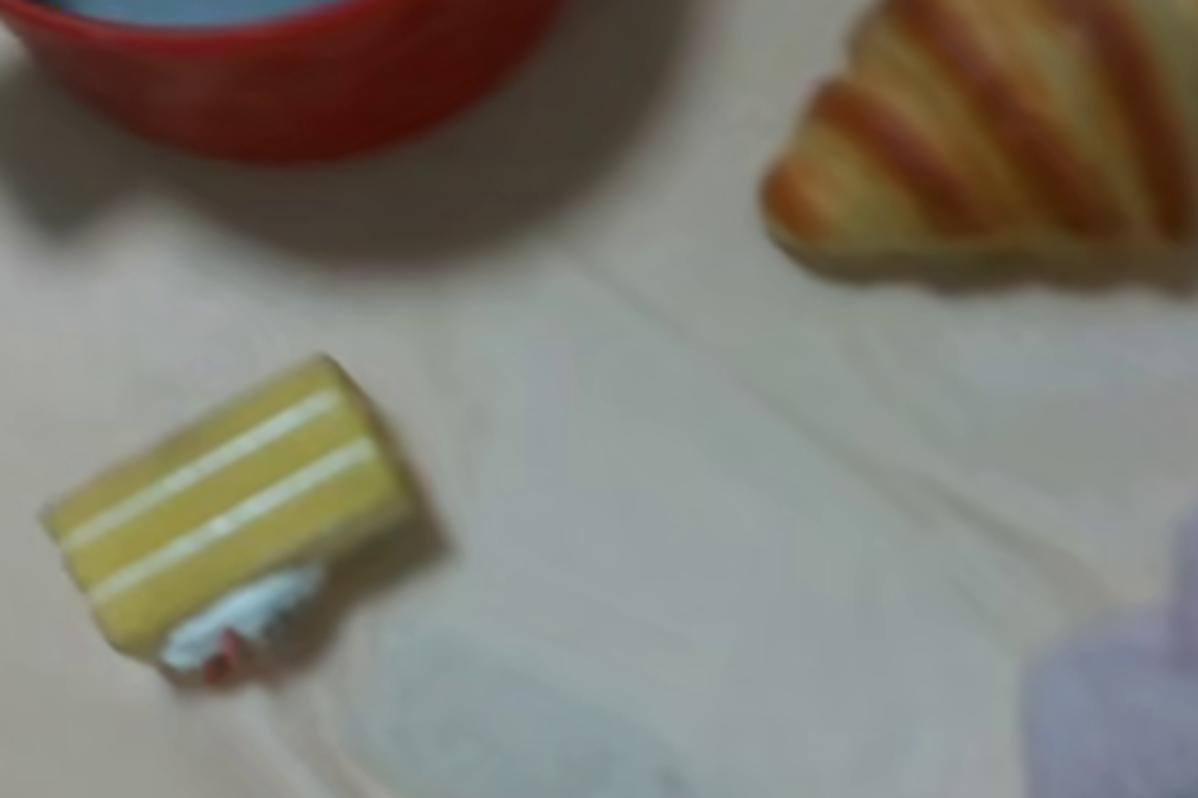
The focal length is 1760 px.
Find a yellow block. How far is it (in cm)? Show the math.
Location: (287, 478)
Opposite edges: (79, 586), (380, 431)
Size in the image = sqrt((380 - 79)**2 + (586 - 431)**2) = 339 px
Actual size ~ 6.4 cm
Depth = focal length * actual size / size in the image = 1760 * 6.4 / 339 = 33.2 cm
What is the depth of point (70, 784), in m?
0.36
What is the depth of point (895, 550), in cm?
36.4
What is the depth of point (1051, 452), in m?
0.37
